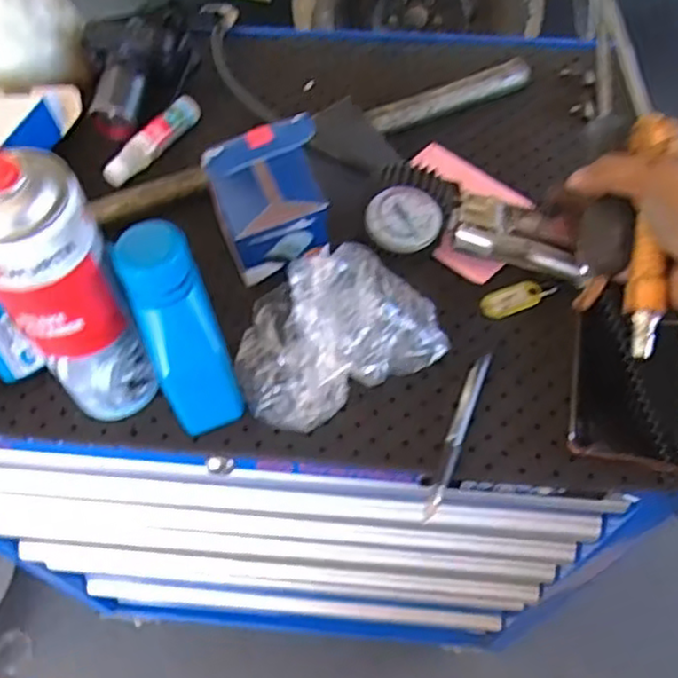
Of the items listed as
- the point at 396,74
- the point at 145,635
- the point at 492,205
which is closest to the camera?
the point at 492,205

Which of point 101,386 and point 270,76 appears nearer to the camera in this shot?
point 101,386

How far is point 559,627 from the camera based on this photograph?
131.6 cm

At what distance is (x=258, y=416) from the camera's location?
48.0 cm

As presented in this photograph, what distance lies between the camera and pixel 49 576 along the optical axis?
0.91 m

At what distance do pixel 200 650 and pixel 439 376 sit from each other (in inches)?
40.81

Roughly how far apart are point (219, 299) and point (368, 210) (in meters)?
0.14

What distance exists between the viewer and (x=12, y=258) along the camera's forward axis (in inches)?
13.55

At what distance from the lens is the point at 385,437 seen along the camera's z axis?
1.575 feet

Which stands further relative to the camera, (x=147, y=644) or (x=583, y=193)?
(x=147, y=644)

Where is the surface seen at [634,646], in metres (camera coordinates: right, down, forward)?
(0.536, 0.559, 1.258)

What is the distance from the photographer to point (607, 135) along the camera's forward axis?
0.46 metres

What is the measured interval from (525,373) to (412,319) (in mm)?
92

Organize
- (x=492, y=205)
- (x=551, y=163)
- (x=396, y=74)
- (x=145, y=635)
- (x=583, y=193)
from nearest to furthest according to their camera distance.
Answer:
(x=583, y=193)
(x=492, y=205)
(x=551, y=163)
(x=396, y=74)
(x=145, y=635)

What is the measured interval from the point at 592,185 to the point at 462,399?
16.5 cm

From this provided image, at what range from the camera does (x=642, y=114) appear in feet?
1.50

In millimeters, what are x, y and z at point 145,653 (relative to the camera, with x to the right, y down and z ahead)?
(-364, 590, 1299)

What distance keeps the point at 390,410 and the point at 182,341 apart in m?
0.16

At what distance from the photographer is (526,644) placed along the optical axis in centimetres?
133.7

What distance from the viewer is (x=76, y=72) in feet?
2.12

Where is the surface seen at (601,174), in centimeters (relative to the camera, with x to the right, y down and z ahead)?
(16.1, -10.1, 42.6)

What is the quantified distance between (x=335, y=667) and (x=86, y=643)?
1.570 feet

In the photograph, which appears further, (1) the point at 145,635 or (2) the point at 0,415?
(1) the point at 145,635
